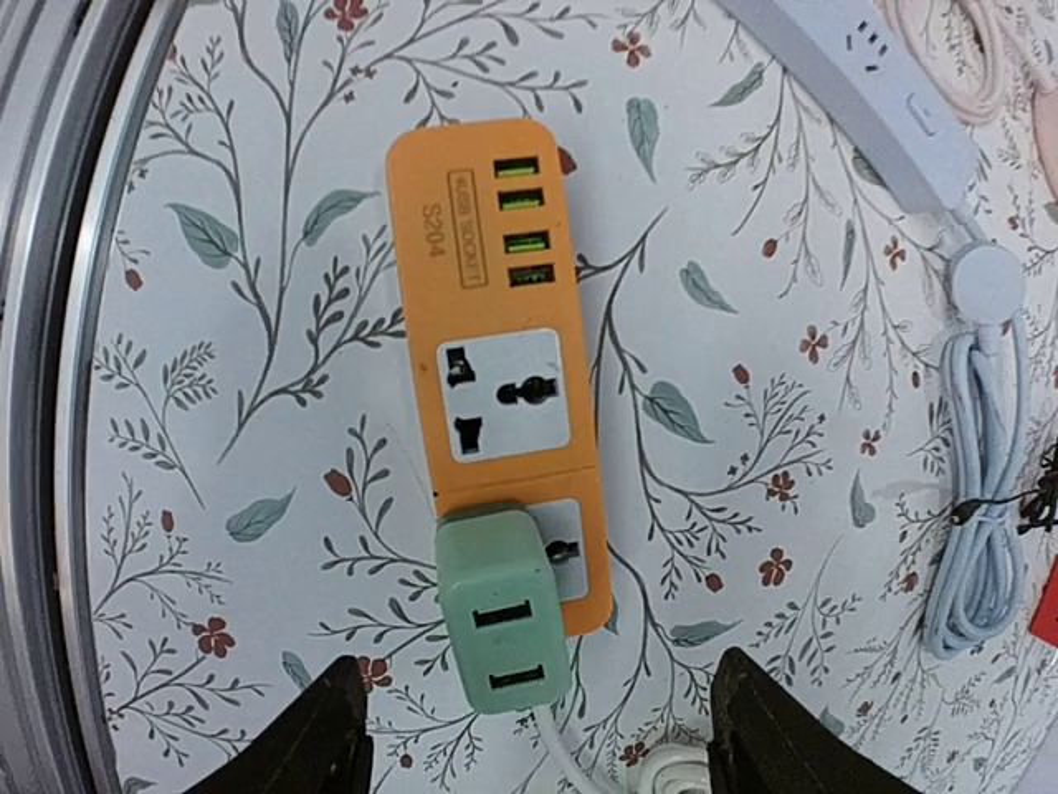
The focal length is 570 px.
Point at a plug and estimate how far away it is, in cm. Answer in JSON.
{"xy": [498, 594], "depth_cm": 11.5}
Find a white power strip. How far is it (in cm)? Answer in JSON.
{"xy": [835, 45], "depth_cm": 16.2}
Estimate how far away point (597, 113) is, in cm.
18.0
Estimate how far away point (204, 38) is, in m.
0.154
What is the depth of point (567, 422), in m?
0.159
